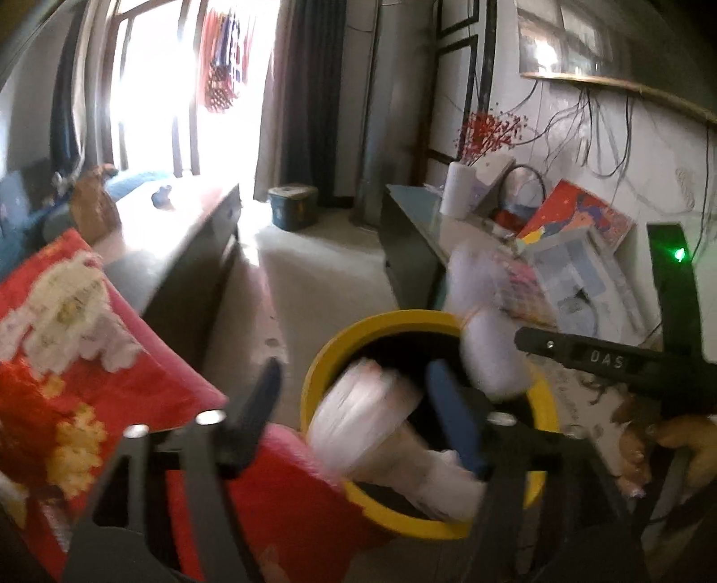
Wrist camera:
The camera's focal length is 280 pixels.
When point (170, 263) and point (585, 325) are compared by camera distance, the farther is point (170, 263).
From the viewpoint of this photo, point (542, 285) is 51.2 cm away.
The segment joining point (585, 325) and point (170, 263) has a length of 95.3 cm.
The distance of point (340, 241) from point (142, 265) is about 120.2 cm.
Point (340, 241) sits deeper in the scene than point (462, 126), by 45.9 cm.
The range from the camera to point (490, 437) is 6.5 cm.
